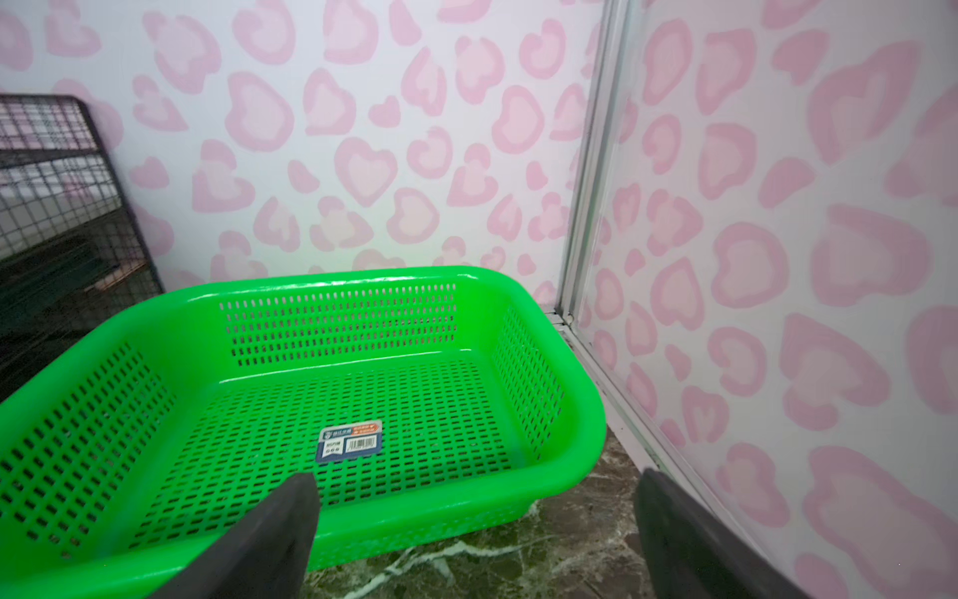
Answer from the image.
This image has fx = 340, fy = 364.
Input: Does reaching the sticker mean moving the hand left or right?
Output: left
Input: How far away does the sticker sit from the point where this was shot in centimetres?
Output: approx. 30.2 centimetres
